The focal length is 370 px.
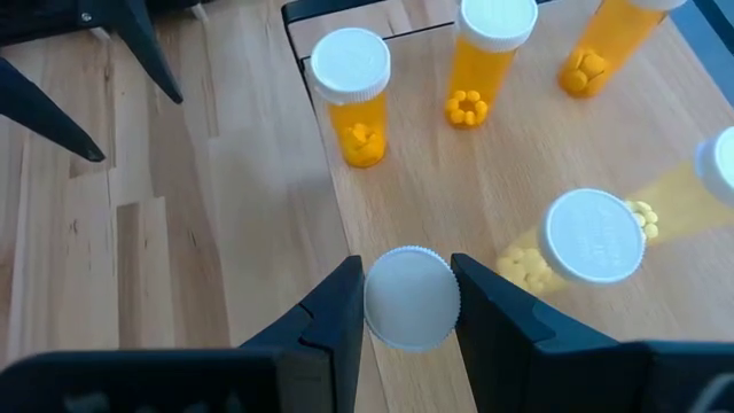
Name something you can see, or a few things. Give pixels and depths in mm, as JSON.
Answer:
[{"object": "ribbed white cap", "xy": [412, 295], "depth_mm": 95}]

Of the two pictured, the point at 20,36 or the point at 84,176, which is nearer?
the point at 84,176

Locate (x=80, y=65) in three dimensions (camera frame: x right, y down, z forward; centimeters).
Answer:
(-30.6, -14.7, 38.3)

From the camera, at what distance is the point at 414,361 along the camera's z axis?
0.485 ft

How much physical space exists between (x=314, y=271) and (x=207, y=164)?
144 mm

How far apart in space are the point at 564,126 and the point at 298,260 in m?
0.219

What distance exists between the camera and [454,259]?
10.2cm

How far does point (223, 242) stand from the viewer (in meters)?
0.317

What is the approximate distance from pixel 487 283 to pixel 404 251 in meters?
0.023

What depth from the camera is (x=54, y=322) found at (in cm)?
29.9

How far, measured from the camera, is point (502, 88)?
0.604 feet

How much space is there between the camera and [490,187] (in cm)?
16.8

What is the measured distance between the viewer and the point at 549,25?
0.195 meters

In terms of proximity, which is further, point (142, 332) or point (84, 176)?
point (84, 176)

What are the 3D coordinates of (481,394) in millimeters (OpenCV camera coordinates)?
(23, 41, 81)

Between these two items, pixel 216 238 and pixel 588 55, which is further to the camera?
pixel 216 238

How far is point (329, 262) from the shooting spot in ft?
1.010

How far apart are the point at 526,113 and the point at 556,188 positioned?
0.132ft
